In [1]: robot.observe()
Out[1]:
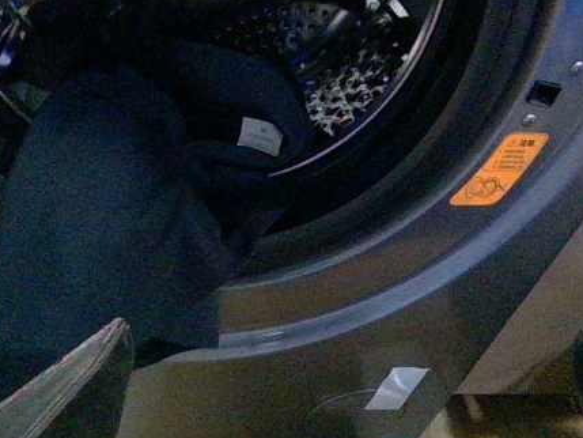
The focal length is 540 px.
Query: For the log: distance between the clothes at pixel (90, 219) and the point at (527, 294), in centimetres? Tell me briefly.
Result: Around 35.3 cm, point to point.
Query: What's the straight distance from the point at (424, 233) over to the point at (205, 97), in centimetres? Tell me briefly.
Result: 23.1 cm
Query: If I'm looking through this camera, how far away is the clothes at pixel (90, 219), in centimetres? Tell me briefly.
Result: The clothes at pixel (90, 219) sits about 34.0 cm away.
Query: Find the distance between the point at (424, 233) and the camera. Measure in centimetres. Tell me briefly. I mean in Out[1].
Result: Roughly 39.8 cm from the viewpoint.
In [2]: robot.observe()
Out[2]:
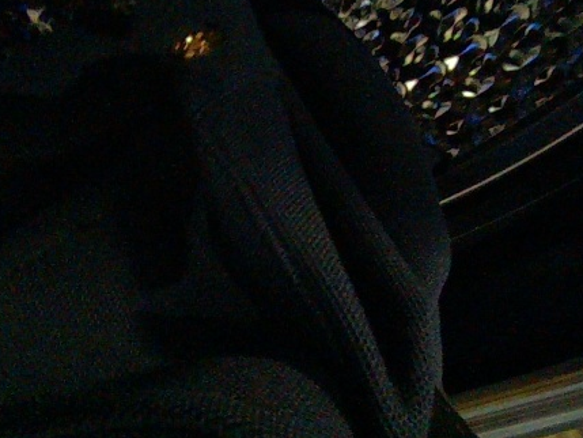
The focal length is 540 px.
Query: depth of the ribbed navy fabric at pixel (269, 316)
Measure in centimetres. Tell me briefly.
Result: It's roughly 7.4 cm from the lens.
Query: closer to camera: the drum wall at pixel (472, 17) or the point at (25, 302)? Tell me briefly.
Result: Going with the point at (25, 302).
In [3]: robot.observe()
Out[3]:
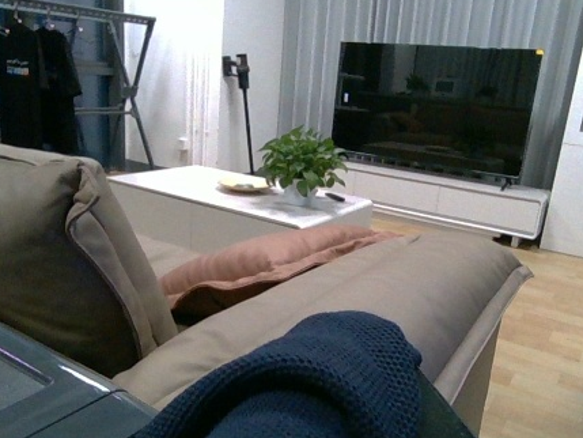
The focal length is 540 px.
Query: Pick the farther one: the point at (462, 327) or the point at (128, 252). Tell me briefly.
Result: The farther one is the point at (462, 327).
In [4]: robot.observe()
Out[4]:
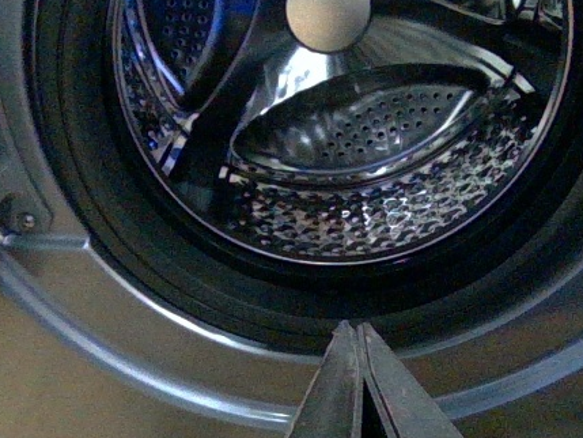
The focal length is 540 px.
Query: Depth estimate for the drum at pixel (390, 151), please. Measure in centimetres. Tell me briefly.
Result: Roughly 84.6 cm from the viewpoint.
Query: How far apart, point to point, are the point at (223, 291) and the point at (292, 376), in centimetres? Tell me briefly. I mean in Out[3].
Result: Estimated: 96.7 cm.
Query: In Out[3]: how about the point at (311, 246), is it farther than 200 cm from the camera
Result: No
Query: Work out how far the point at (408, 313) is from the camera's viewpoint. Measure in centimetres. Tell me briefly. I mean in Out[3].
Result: Roughly 72.6 cm.
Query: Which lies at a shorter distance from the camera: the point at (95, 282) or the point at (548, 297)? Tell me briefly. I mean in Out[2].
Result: the point at (95, 282)
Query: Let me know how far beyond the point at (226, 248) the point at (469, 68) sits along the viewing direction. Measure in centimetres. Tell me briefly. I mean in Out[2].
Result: Close to 34.2 cm.
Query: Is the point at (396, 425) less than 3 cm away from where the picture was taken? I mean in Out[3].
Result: No
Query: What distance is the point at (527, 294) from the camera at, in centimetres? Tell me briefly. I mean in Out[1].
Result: 45.6 cm from the camera.
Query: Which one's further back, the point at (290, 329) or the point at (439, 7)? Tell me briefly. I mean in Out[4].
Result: Farther: the point at (439, 7)
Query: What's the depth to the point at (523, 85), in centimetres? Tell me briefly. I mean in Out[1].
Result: 32.0 cm or so.
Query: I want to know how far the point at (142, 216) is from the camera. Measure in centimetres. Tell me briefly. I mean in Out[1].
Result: Its depth is about 35.8 cm.
